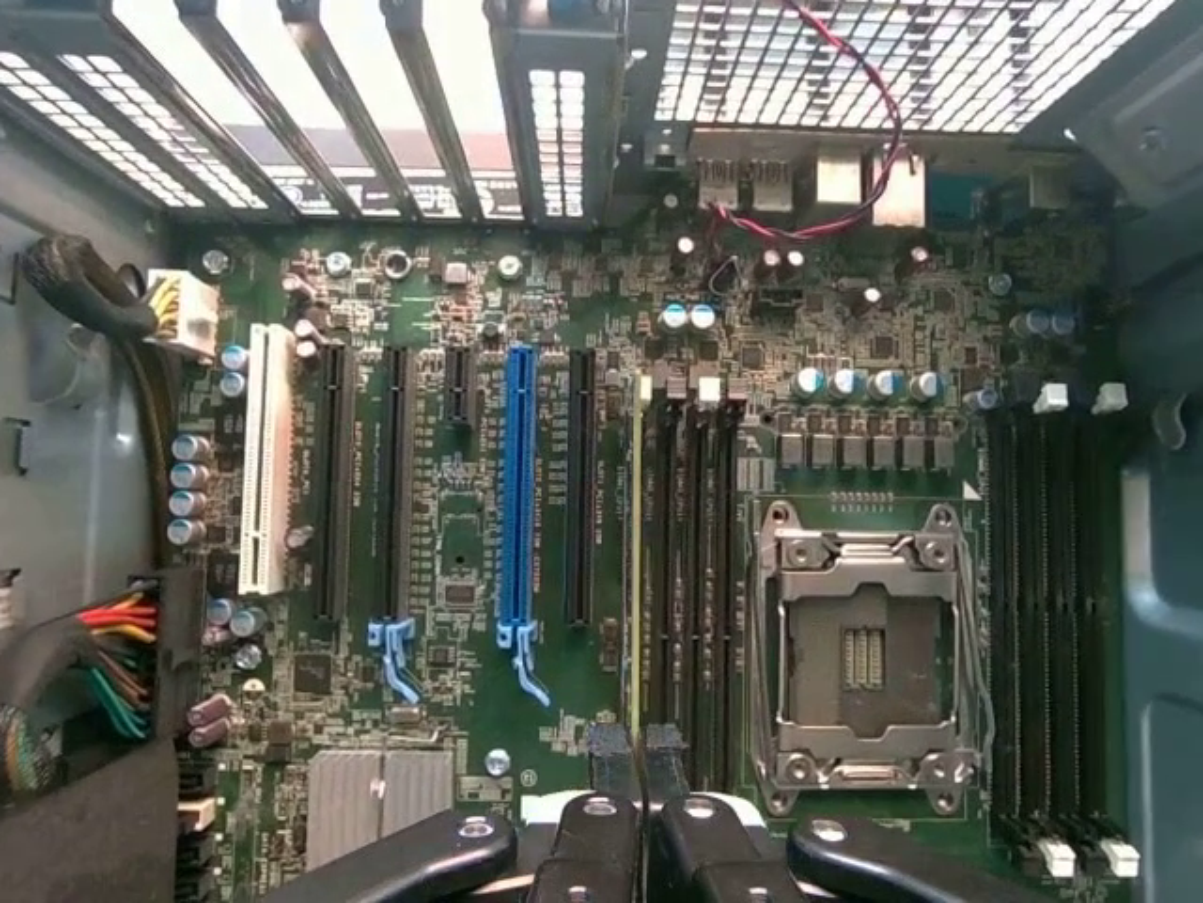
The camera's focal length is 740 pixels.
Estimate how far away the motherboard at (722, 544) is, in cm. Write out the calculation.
Real span ≈ 30.6 cm
Opposite edges: (201, 564), (1104, 531)
Span in the image = √((1104 - 201)² + (564 - 531)²) = 904 px
Depth = focal length · real span / span in the image = 740 · 30.6 / 904 = 25.0 cm
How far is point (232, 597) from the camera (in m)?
0.24
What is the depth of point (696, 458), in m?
0.25
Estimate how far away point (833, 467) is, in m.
0.25
